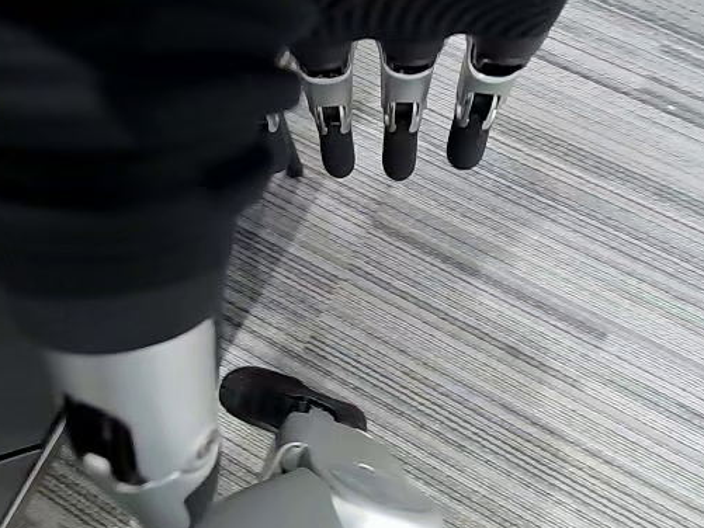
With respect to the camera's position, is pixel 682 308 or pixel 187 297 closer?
pixel 187 297

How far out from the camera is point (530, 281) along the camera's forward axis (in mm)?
545

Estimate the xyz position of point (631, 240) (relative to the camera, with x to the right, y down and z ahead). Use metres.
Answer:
(0.351, -0.029, 0.547)

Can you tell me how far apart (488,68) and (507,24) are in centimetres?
3.5

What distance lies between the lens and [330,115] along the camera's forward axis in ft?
0.542

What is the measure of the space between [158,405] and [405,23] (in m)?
0.083

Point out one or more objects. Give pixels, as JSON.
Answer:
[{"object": "striped floor", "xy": [611, 309]}]

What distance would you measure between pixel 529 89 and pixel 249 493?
1.980 ft

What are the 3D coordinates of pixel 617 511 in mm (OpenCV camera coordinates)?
(300, 281, 485)

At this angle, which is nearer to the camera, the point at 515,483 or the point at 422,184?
the point at 515,483

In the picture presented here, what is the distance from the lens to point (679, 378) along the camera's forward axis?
509 mm

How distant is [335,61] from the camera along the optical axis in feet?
0.453

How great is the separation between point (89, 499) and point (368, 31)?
629 millimetres

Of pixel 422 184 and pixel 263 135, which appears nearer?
pixel 263 135

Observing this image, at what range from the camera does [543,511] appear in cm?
49.1

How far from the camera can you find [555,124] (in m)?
0.587

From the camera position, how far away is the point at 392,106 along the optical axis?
0.176 m

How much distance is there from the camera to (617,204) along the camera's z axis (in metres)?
0.558
